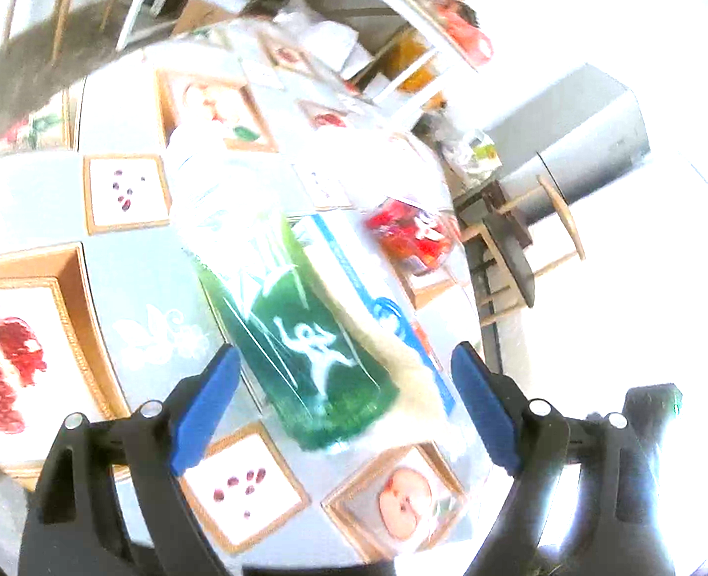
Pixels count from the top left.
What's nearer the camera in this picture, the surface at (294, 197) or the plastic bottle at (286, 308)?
plastic bottle at (286, 308)
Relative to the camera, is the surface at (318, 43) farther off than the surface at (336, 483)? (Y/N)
Y
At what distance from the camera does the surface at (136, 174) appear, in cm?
16.8
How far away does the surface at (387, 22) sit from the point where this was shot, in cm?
128.8
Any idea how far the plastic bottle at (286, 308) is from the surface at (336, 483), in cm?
13.4
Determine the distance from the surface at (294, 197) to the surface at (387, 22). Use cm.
180.0
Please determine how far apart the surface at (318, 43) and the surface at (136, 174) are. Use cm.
130.8
